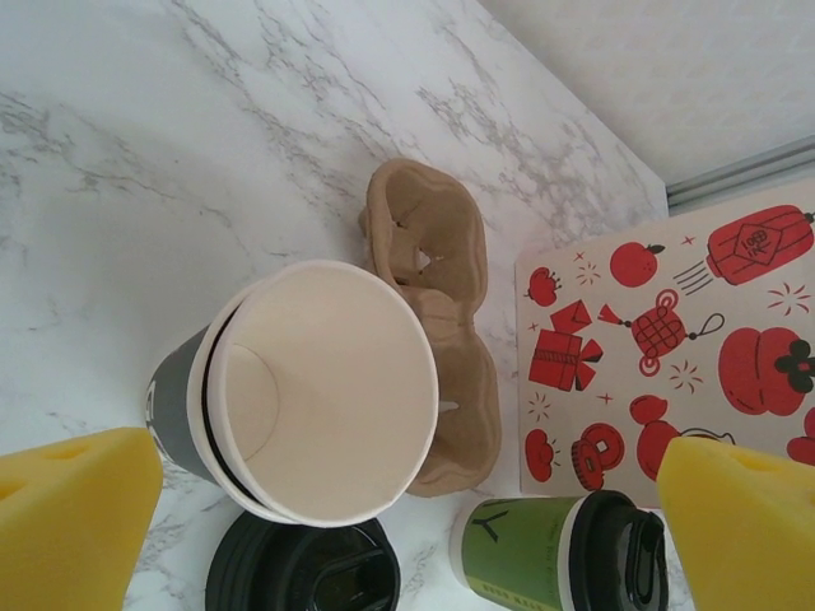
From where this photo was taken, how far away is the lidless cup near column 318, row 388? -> 24.0 cm
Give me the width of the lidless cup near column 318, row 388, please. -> 8.8 cm
